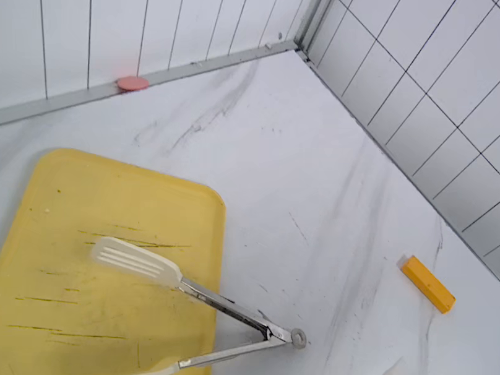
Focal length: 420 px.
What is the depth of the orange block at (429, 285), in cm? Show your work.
Real size ≈ 9.0 cm
Edge pixels: (406, 261), (451, 308)
Apparent size = sqrt((451 - 406)^2 + (308 - 261)^2) = 65 px
Depth = focal length * real size / apparent size = 420 * 9.0 / 65 = 58.2 cm
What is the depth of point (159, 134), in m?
0.569
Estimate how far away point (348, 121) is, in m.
0.769
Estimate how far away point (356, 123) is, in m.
0.773
